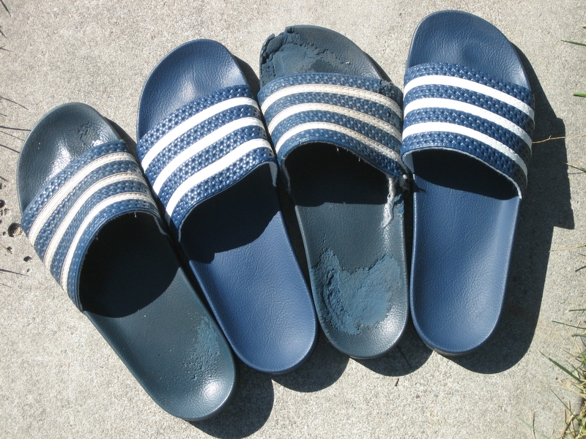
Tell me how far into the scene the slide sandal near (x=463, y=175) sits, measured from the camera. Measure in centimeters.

about 67.4 centimetres

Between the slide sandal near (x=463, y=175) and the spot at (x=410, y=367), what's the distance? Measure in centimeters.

about 17.2 centimetres

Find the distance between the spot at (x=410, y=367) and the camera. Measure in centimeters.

about 67.9 centimetres

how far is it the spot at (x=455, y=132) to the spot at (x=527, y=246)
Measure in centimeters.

about 13.1 centimetres

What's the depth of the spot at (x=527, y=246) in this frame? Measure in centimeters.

about 68.9 centimetres

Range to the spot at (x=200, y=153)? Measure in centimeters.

about 63.8 centimetres

